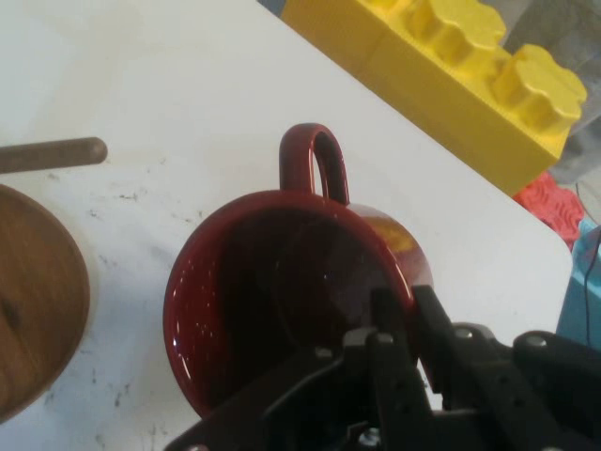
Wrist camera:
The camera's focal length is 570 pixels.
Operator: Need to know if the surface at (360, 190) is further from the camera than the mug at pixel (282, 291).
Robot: yes
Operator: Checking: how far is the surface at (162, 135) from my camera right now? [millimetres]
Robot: ~423 millimetres
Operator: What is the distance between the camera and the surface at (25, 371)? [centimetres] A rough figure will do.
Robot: ~30 centimetres
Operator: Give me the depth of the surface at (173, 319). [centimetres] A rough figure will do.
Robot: ~20 centimetres
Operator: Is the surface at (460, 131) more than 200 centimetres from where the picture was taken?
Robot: no
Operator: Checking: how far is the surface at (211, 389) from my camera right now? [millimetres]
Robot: ~202 millimetres
